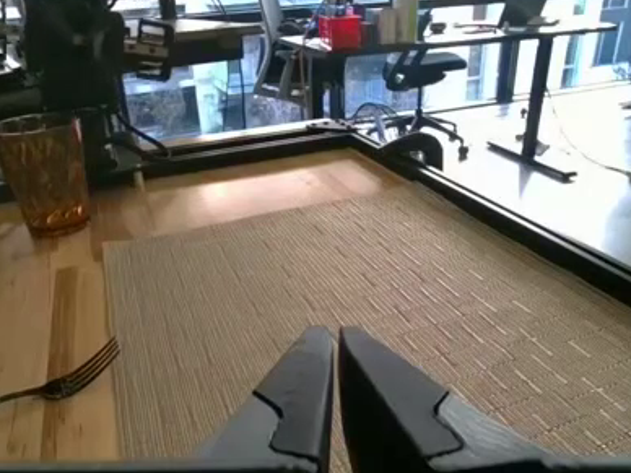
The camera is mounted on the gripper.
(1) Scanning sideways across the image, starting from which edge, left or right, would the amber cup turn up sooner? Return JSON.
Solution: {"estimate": "left"}
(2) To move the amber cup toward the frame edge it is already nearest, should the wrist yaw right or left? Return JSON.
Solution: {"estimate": "right"}
